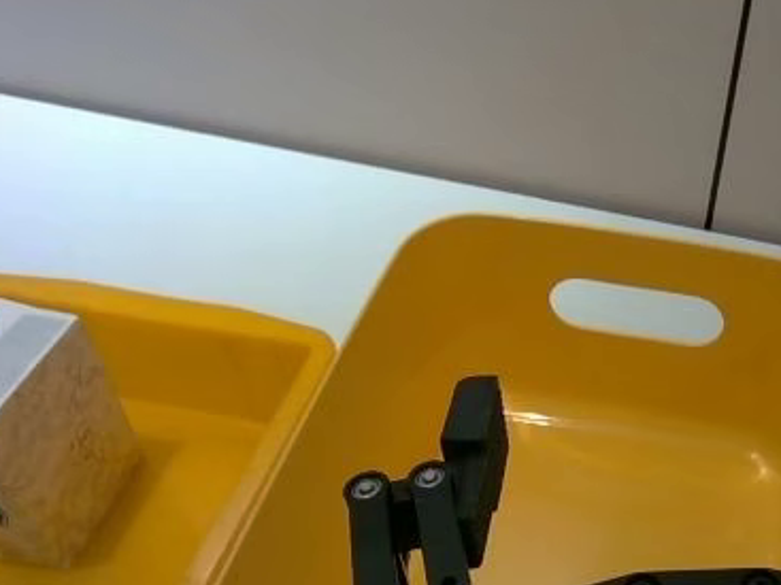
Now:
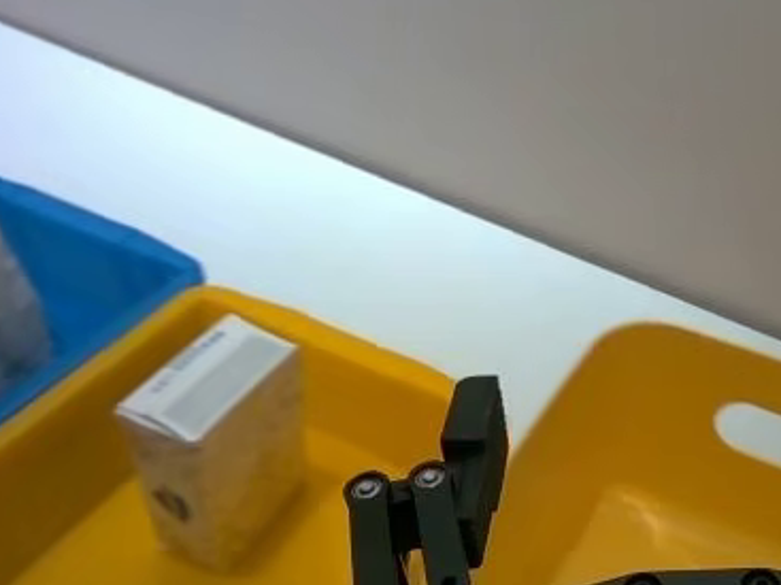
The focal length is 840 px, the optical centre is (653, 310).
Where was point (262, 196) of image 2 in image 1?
[27, 170]
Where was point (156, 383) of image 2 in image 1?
out of view
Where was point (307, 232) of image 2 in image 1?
[88, 200]
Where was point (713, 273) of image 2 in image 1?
[534, 159]
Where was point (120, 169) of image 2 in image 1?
out of view
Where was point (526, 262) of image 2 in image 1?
[340, 186]
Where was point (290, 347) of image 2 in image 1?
[70, 319]
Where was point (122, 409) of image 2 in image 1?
out of view
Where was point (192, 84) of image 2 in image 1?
out of view
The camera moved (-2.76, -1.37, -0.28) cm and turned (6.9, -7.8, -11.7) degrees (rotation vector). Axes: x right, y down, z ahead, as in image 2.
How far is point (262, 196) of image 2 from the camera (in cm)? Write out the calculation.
In image 1: (27, 170)
Lens distortion: too large to triangulate
Estimated depth ≈ 59.4 cm
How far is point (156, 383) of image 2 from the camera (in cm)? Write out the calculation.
In image 1: out of view, so can't triangulate
Estimated depth ≈ 31.8 cm
